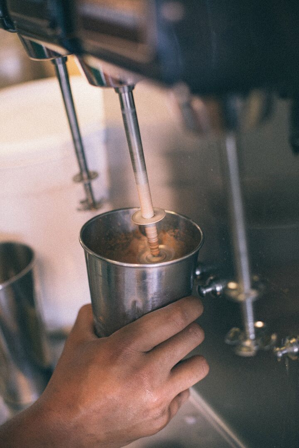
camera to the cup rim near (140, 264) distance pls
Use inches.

around 22.2in

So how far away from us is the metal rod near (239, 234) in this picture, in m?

around 0.510m

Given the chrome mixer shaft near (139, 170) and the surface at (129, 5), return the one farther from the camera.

the chrome mixer shaft near (139, 170)

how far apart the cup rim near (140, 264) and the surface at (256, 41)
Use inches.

around 9.3in

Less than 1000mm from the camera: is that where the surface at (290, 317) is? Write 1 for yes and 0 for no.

1

